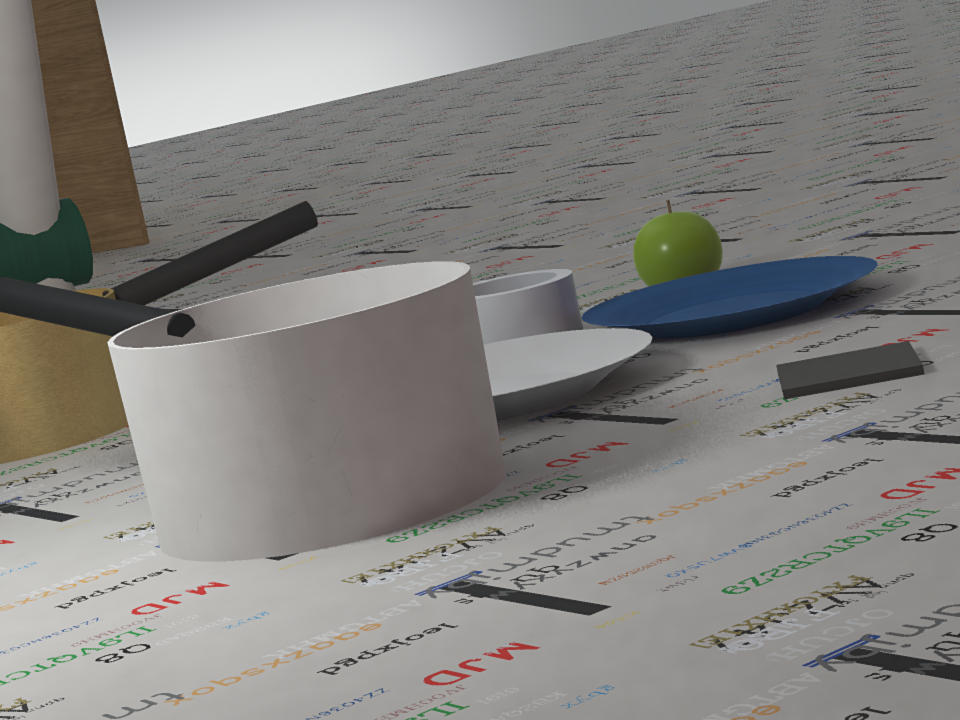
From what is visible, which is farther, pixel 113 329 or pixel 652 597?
pixel 113 329

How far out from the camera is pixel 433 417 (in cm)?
121.4

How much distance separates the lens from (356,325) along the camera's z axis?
1.186 metres

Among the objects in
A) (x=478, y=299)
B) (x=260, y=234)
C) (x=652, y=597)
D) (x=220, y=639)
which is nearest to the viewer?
(x=652, y=597)

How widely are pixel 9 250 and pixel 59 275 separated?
0.160 ft

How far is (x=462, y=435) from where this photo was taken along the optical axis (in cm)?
123.1

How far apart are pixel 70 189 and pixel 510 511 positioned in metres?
2.125

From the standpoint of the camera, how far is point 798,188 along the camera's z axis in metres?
2.337

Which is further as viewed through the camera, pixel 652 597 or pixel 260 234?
pixel 260 234

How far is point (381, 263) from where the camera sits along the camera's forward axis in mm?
2419

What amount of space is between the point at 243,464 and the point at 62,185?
209.9cm

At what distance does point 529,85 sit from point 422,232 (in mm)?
2793

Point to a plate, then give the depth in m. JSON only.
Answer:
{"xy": [731, 297], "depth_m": 1.713}

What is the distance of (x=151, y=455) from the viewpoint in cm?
123.5

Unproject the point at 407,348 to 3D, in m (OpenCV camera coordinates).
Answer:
(-0.037, -0.006, 1.202)

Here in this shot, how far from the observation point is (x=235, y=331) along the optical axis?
136.5 centimetres

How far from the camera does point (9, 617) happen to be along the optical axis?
1.187m

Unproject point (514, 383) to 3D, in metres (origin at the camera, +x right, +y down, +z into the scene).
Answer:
(0.023, 0.015, 1.540)
